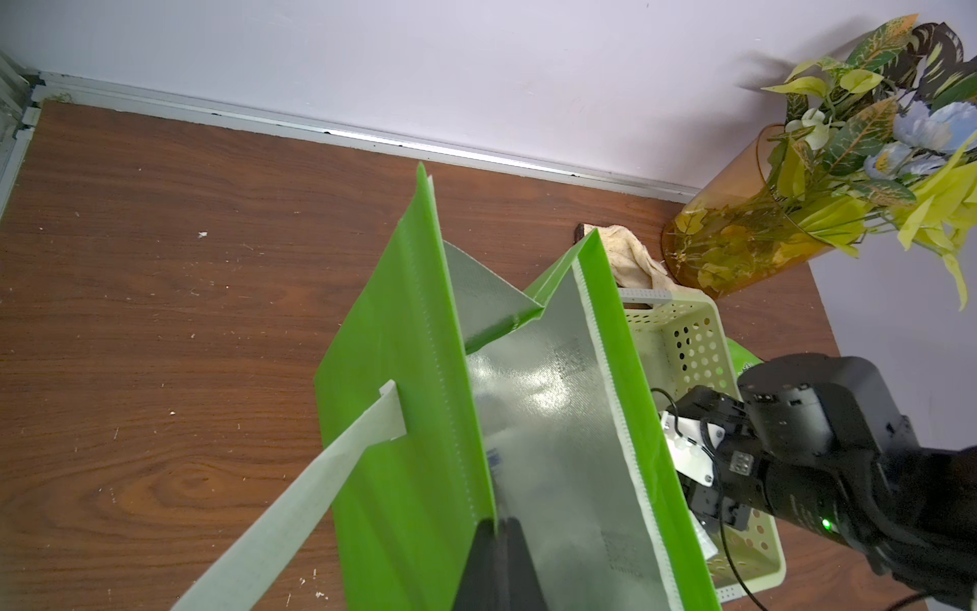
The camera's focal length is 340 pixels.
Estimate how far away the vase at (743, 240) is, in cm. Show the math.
Actual size: about 14.6 cm
Edge pixels: (716, 176), (760, 280)
Apparent size = sqrt((760 - 716)^2 + (280 - 176)^2) = 113 px
Distance = focal length * actual size / apparent size = 340 * 14.6 / 113 = 43.9 cm
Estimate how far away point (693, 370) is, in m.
0.451
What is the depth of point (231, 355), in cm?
34.2
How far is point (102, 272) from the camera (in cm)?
33.4
